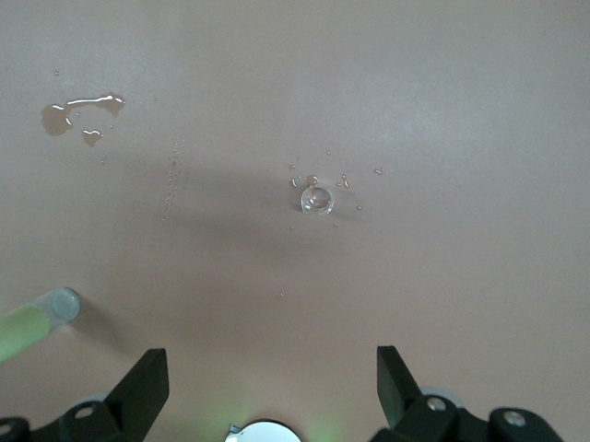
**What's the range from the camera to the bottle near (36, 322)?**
62.7 centimeters

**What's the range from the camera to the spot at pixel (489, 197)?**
59.3 centimeters

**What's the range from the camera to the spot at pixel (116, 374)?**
75.8 centimeters

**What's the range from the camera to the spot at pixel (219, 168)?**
63.4 centimeters

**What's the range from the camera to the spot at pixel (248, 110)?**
60.7 centimeters

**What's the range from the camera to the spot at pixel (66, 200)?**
68.6 centimeters

